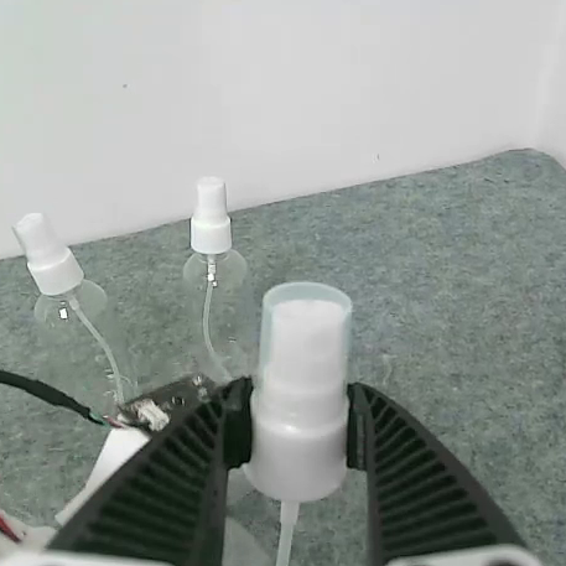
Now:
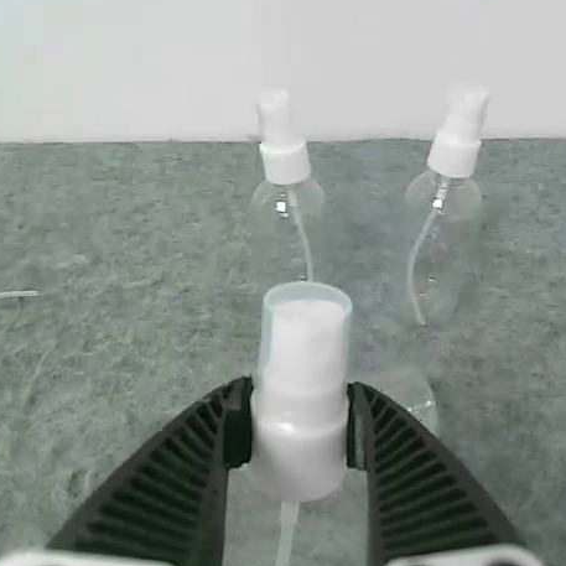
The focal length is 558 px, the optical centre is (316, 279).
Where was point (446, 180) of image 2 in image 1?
[212, 257]
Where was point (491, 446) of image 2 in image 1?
hidden
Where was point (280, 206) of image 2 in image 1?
[63, 313]
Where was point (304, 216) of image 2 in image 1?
[91, 315]
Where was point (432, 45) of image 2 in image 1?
[195, 134]
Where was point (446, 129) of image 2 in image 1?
[198, 216]
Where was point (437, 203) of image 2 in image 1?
[210, 277]
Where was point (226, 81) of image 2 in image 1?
[1, 197]
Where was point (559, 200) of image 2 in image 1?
[334, 244]
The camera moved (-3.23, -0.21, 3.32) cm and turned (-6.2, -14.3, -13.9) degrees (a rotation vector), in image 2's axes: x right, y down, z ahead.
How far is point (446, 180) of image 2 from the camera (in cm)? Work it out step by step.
Same point in image 1: (212, 257)
Lens distortion: small
Without the rotation = (212, 257) rotated by (6.2, 14.3, 13.9) degrees = (367, 189)
Parallax in x = 367 - 446 = -79 px
Pixels from centre = 367 - 316 = 51 px
Depth = (focal length * move right - pixels from centre * move ahead) / parallax = (558 * (-3.23) - 51 * 3.32) / (-79) = (-1802.34 - 169.32) / (-79) = -1971.66 / (-79) = 25.0 cm
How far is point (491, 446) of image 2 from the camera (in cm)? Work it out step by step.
Same point in image 1: hidden, so can't triangulate
Depth by eye ≈ 26.9 cm
